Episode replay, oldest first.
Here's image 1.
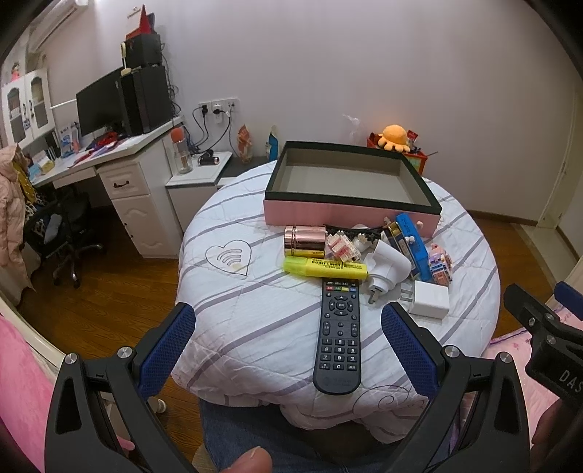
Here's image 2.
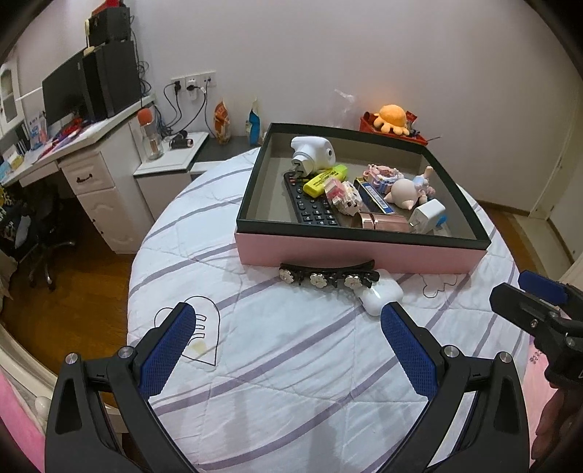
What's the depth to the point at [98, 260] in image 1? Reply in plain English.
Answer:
Approximately 1.248 meters.
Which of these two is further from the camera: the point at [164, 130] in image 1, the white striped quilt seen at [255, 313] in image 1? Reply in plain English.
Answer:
It would be the point at [164, 130] in image 1.
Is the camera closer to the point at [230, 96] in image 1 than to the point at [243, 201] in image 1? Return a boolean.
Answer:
False
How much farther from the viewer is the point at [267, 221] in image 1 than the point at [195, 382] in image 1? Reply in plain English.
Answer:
I'd say 0.102 meters.
